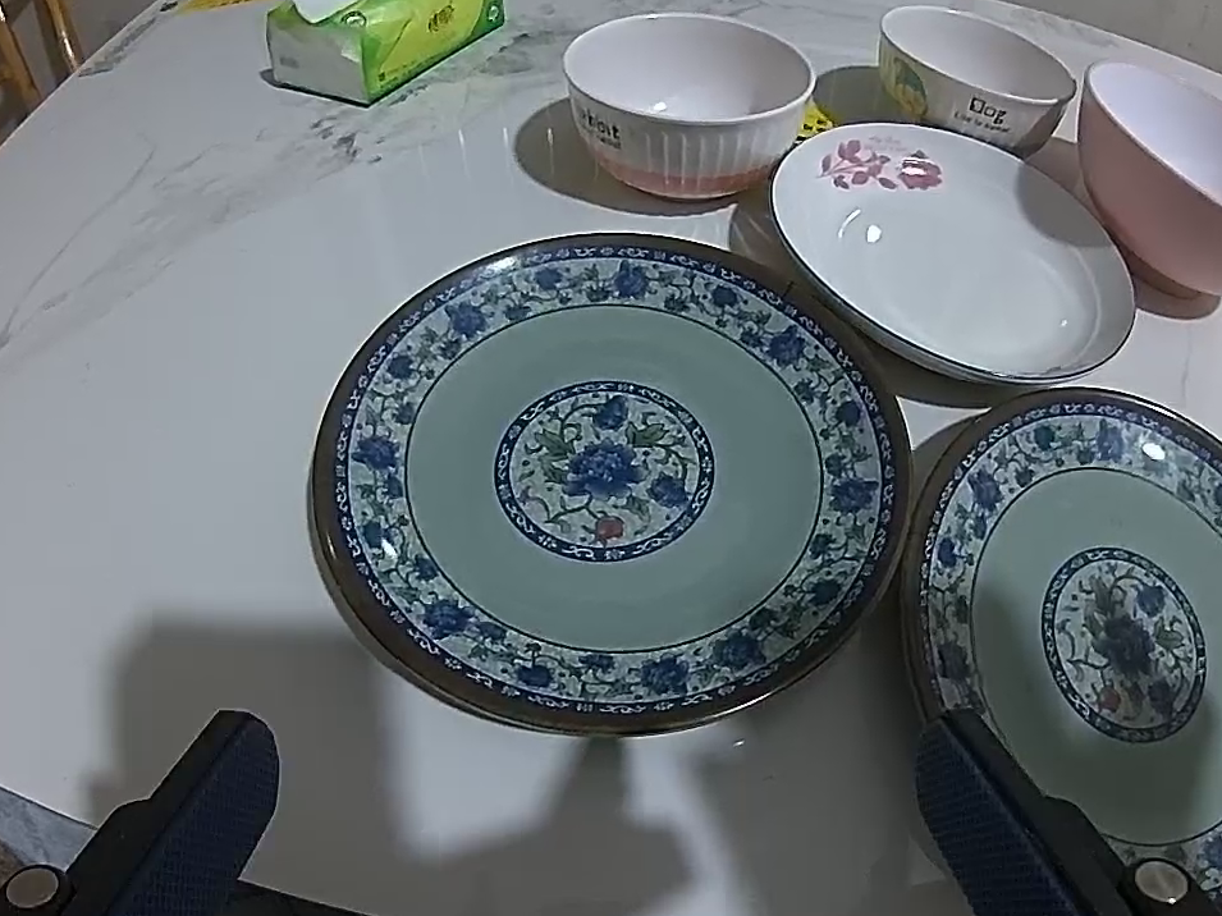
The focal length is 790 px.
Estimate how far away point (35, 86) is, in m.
0.980
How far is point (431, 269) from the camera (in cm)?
33.1
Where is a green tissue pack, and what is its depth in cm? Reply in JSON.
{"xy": [407, 0], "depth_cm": 39.5}
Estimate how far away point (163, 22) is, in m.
0.558
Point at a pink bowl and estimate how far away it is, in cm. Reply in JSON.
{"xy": [1211, 209], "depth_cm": 24.6}
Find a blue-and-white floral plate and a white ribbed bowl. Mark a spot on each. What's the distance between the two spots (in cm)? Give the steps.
Blue-and-white floral plate: at (613, 473), depth ≈ 26.4 cm
White ribbed bowl: at (691, 99), depth ≈ 37.2 cm
Gap in the image plane ≈ 20.3 cm
Depth gap = 37.2 - 26.4 = 10.8 cm
Total distance = √(gap in the image plane² + depth gap²) = √(20.3² + 10.8²) = 23.0 cm
